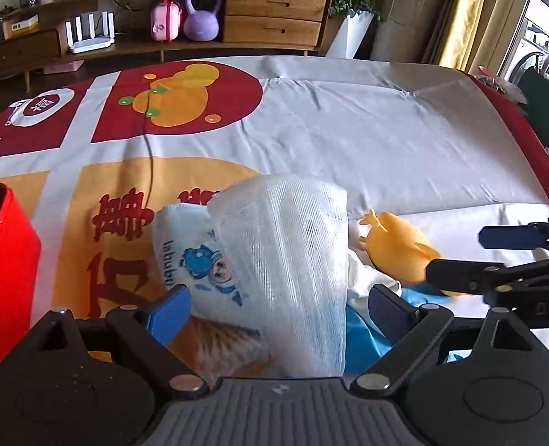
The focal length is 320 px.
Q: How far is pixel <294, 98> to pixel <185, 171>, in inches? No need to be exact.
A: Roughly 8 inches.
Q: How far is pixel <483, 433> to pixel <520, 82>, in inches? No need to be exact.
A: Roughly 29 inches.
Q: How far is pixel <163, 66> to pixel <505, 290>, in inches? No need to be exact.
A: Roughly 20 inches.
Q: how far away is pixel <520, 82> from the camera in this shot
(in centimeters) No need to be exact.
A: I'd say 47 centimeters.
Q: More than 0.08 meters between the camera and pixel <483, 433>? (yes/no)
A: no
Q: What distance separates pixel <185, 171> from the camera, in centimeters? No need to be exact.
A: About 29 centimeters.
